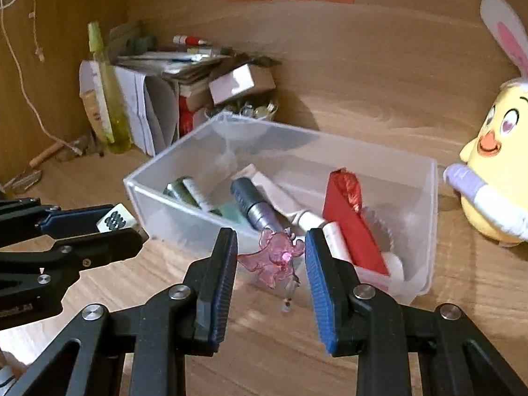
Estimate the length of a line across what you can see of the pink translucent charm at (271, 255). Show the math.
Real size ≈ 2.3 cm
Opposite edges: (257, 274), (288, 235)
Apparent size = √((288 - 257)² + (274 - 235)²) = 50 px
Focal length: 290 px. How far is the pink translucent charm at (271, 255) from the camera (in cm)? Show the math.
Depth = focal length × real size / apparent size = 290 × 2.3 / 50 = 13.3 cm
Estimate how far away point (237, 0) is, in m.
0.398
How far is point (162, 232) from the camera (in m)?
0.269
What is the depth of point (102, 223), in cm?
16.9
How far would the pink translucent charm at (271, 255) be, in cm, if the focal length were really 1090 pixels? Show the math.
Depth = focal length × real size / apparent size = 1090 × 2.3 / 50 = 50.1 cm
